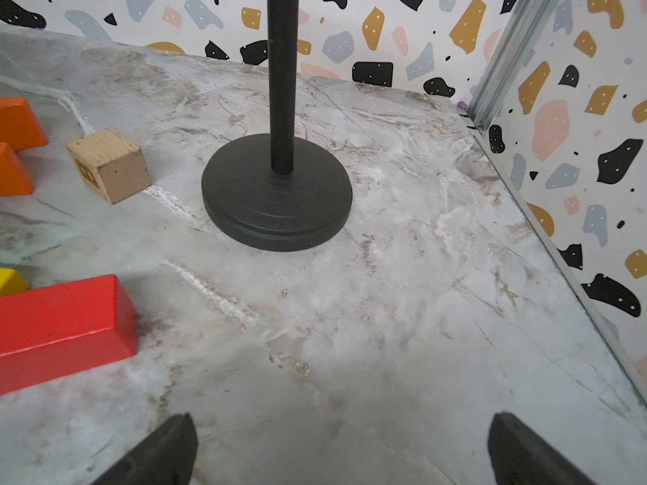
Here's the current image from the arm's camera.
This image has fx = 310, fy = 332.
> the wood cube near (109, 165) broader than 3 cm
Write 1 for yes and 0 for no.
1
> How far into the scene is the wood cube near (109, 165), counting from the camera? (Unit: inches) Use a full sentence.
The estimated depth of the wood cube near (109, 165) from the camera is 7.5 in.
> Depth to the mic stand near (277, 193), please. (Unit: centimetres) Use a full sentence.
From where the picture was taken, the mic stand near (277, 193) is about 21.3 cm away.
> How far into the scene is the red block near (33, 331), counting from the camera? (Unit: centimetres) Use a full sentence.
In this image, the depth of the red block near (33, 331) is roughly 12.4 cm.
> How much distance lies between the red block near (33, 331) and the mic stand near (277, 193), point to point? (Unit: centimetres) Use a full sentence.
Between the red block near (33, 331) and the mic stand near (277, 193), the distance is 13.7 cm.
